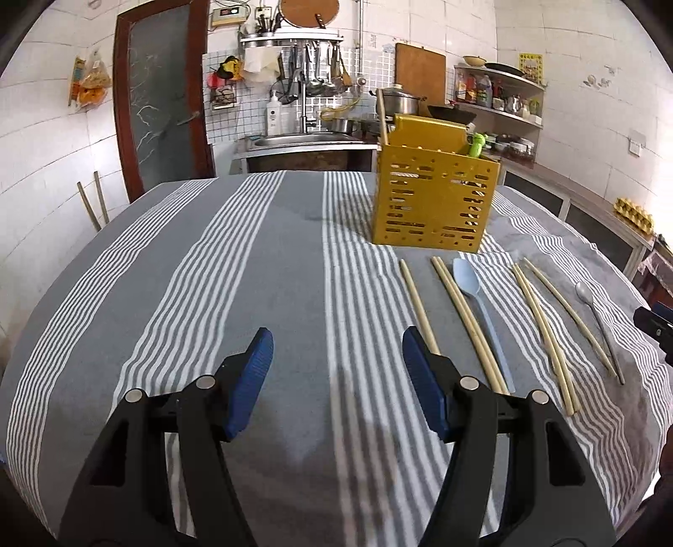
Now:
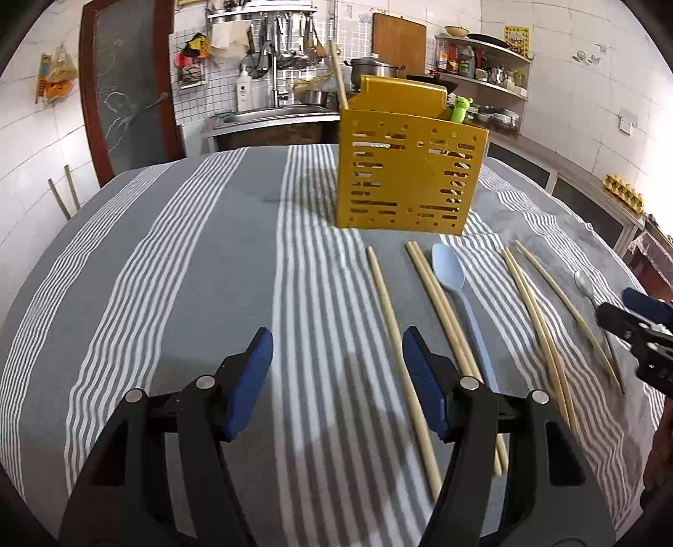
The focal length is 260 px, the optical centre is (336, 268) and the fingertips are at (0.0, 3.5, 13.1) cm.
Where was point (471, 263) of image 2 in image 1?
[485, 275]
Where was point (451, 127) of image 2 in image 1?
[469, 161]
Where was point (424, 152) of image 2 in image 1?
[447, 182]
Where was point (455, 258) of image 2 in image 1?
[472, 271]
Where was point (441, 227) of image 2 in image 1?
[461, 245]
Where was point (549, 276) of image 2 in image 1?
[552, 287]
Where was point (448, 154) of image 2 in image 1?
[466, 184]
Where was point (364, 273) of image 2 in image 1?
[398, 280]
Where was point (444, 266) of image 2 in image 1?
[463, 277]
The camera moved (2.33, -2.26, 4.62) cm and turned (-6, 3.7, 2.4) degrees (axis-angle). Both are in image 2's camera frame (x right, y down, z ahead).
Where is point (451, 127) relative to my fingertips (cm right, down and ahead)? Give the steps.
In image 1: (469, 161)
Lens distortion: too large to triangulate
Depth ≈ 20.2 cm
Right of the camera ≈ 10.9 cm
Down from the camera ≈ -13.3 cm
Offset = (right, down, depth) − fingertips = (10.9, -13.3, 20.2) − (0.0, 3.5, 13.1) = (10.9, -16.8, 7.1) cm
Would closing now pinch that exact spot? no
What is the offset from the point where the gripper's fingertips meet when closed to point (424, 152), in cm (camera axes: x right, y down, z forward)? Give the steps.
In image 1: (447, 182)
Lens distortion: too large to triangulate
Depth ≈ 22.2 cm
Right of the camera ≈ 8.5 cm
Down from the camera ≈ -11.1 cm
Offset = (right, down, depth) − fingertips = (8.5, -11.1, 22.2) − (0.0, 3.5, 13.1) = (8.5, -14.6, 9.1) cm
Would closing now pinch that exact spot? no
